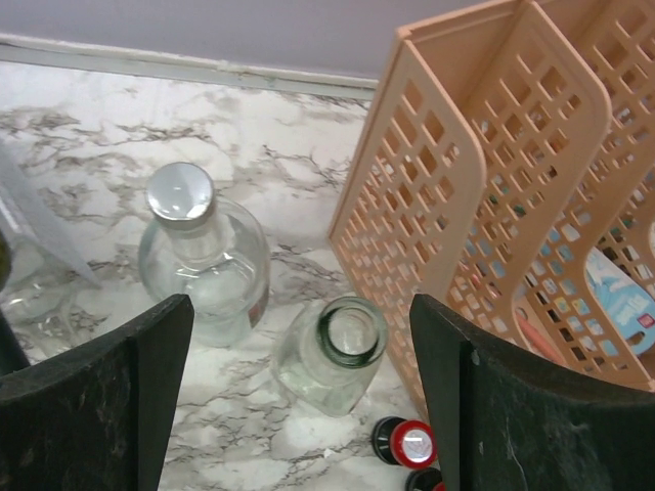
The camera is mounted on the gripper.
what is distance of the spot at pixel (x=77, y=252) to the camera Approximately 17.0 inches
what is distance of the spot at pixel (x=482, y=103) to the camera Approximately 11.7 inches
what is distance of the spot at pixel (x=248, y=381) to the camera Approximately 16.2 inches
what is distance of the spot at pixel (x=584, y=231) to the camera Approximately 14.5 inches
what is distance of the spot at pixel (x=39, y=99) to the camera Approximately 19.2 inches
